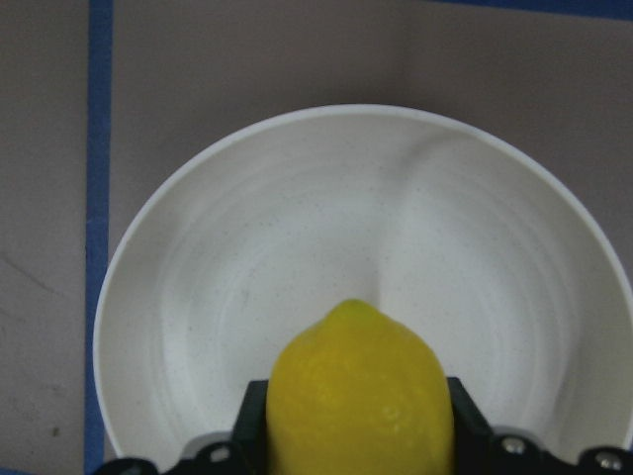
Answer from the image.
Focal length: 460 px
The Euclidean distance from the surface at (90, 330) to the surface at (11, 183) measures 3 inches.
In camera coordinates, the surface at (90, 330) has a depth of 8 inches.
Measured from the camera, the closer of the surface at (366, 123) and the surface at (276, 337) is the surface at (366, 123).
Between the surface at (559, 423) and the surface at (454, 130), the greater distance from the camera belongs to the surface at (559, 423).
A string stretched from the surface at (113, 397) to the surface at (559, 423) would measure 7 inches.
